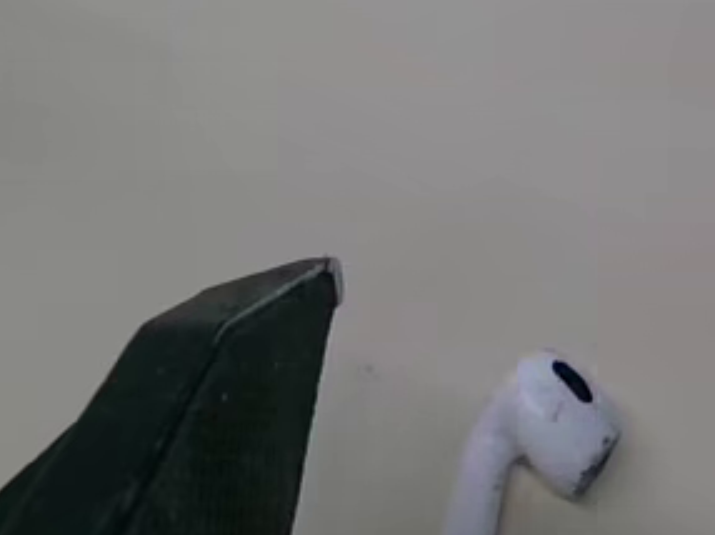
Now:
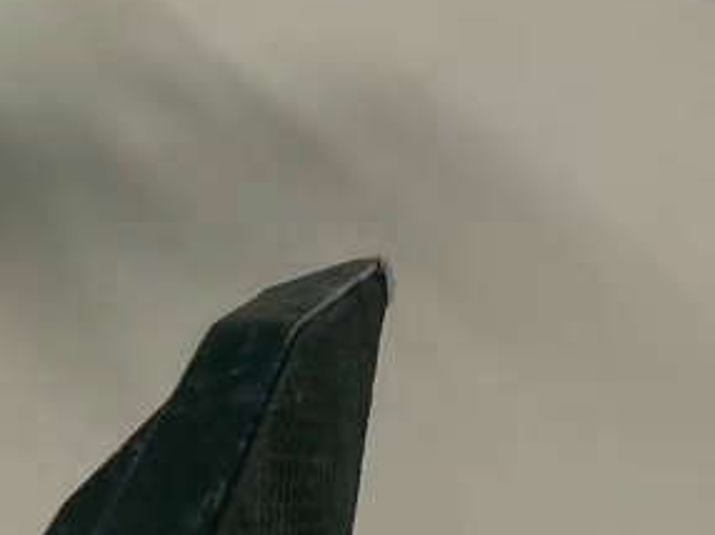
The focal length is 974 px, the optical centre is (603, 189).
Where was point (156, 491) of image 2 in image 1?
on the gripper
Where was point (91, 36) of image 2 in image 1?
out of view
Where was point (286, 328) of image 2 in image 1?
on the gripper
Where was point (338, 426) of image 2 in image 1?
on the gripper
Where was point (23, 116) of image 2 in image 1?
out of view
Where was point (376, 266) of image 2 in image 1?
on the gripper
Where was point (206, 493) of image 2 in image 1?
on the gripper
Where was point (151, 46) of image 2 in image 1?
out of view
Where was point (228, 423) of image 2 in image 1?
on the gripper
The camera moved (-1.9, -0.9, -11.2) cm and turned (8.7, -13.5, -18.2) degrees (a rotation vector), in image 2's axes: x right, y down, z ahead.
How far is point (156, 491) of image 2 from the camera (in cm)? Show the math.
In image 1: it moves with the camera, so can't triangulate
Depth ~ 6.2 cm
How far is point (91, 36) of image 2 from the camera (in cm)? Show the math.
In image 1: out of view, so can't triangulate
Depth ~ 30.1 cm
